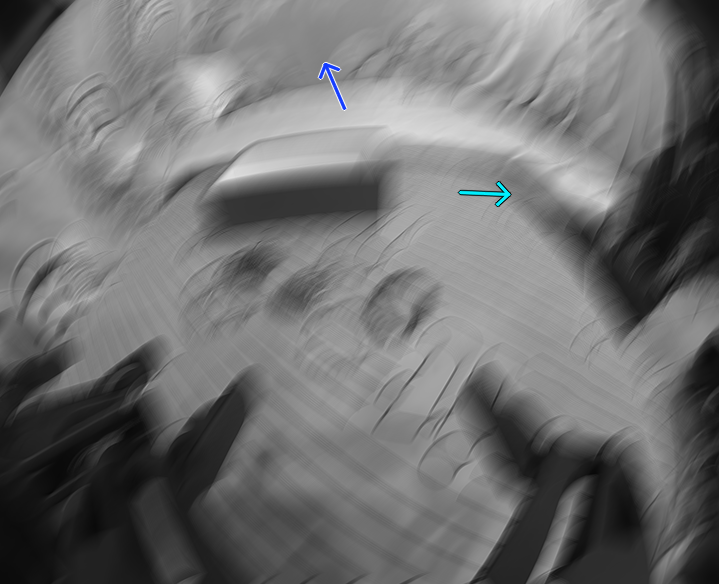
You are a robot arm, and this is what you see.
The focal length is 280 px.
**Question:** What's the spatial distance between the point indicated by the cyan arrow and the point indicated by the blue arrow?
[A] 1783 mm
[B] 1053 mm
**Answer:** B

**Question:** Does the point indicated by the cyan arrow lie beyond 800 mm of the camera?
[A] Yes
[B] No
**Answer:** B

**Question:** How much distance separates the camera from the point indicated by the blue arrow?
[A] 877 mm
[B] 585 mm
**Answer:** A

